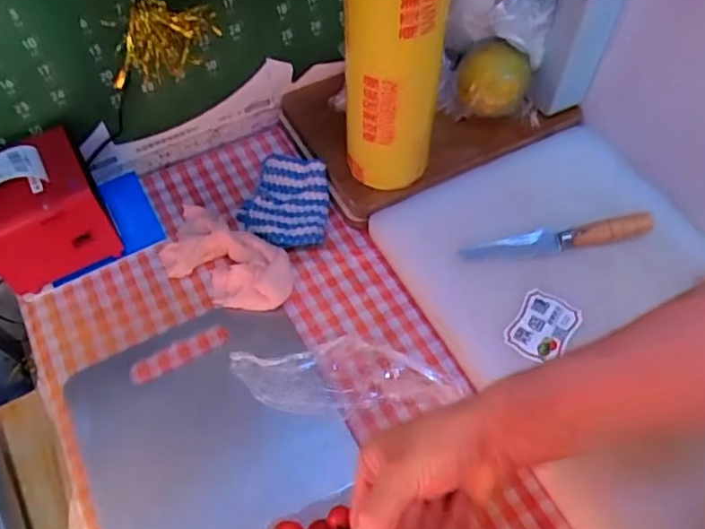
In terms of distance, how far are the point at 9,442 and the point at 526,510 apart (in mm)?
627

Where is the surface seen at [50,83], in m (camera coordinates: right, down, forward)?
(-0.330, -0.198, 0.642)

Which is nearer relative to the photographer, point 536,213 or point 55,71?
point 55,71

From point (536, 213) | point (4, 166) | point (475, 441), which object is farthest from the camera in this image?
point (536, 213)

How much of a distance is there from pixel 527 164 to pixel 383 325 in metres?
0.290

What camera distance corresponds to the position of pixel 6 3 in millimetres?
571

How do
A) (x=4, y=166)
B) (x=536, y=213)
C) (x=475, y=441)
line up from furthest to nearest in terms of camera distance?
(x=536, y=213) → (x=4, y=166) → (x=475, y=441)

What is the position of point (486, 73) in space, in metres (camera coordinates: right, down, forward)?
(0.153, -0.220, 0.697)

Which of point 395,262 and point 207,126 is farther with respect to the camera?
point 207,126

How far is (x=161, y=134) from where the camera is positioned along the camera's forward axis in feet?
2.513

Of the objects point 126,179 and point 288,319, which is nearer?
point 288,319

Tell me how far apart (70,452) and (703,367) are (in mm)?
543

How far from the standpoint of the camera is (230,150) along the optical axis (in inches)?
32.00

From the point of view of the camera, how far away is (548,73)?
27.99 inches

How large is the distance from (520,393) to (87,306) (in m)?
0.502

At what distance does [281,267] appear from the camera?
2.150ft

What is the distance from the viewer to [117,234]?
27.14 inches

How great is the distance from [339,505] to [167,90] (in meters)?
0.518

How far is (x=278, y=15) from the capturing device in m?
0.745

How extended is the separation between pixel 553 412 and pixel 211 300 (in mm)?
407

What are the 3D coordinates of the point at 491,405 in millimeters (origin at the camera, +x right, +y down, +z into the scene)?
(87, 89, 382)

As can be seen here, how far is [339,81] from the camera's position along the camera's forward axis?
0.845 metres

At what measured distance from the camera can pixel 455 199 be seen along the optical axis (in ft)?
2.396
